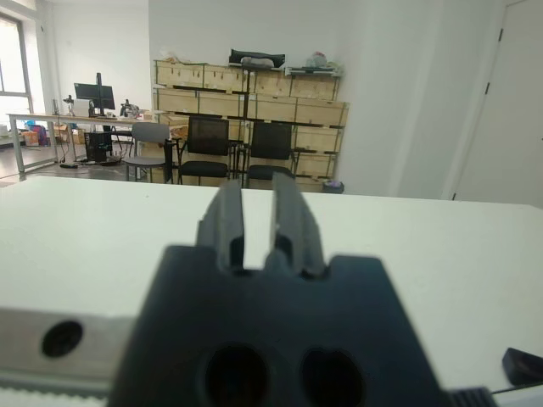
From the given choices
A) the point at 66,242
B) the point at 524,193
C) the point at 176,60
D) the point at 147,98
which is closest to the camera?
the point at 66,242

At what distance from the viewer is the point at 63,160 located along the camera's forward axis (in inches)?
138.31

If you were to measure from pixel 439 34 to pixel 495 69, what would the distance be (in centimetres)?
65.6

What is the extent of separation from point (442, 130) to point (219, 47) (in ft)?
8.507

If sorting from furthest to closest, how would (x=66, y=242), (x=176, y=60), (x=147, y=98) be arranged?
(x=147, y=98), (x=176, y=60), (x=66, y=242)

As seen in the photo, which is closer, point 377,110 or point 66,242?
point 66,242

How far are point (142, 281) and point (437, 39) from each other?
11.192 ft

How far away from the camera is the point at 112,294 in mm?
273

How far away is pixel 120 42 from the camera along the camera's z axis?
3.371 meters

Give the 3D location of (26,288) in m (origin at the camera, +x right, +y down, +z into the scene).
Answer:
(-0.254, 0.093, 0.271)

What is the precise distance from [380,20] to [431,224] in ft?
9.454

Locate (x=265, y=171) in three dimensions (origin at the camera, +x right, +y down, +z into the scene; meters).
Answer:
(0.099, -0.348, 2.632)

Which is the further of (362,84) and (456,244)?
(362,84)

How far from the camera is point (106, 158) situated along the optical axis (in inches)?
139.33

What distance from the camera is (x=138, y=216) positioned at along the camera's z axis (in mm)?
480

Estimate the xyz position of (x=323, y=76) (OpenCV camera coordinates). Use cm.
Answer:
(73.1, -139.7, 272.7)

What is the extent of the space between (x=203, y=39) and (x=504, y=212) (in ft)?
9.997

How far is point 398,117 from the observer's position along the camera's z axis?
273.2cm

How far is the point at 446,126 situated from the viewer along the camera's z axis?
2674mm

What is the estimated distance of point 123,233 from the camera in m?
0.410

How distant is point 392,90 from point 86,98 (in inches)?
140.80

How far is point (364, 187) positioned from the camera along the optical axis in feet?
9.833
